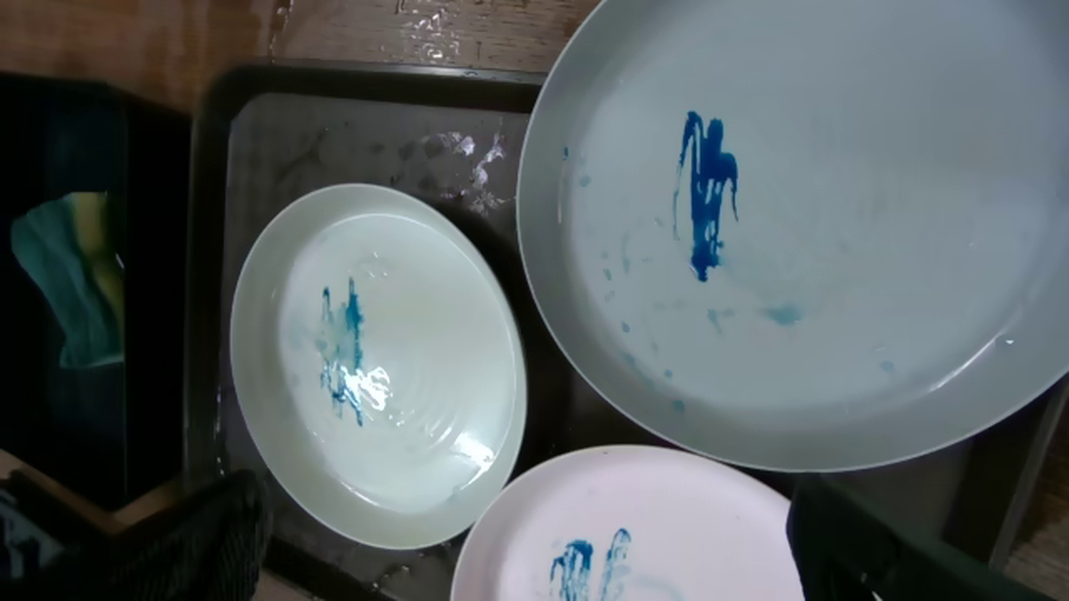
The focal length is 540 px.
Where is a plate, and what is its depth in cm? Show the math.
Pixel: (376, 358)
Edges: (319, 190), (436, 542)
Apparent size = √((436 - 319)² + (542 - 190)²) = 371 px
Actual size ≈ 18.5 cm
Distance = focal length × actual size / apparent size = 540 × 18.5 / 371 = 26.9 cm
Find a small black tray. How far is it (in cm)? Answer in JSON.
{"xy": [309, 124], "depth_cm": 29.1}
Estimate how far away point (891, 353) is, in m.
0.186
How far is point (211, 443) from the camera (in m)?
0.352
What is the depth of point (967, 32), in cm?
15.8
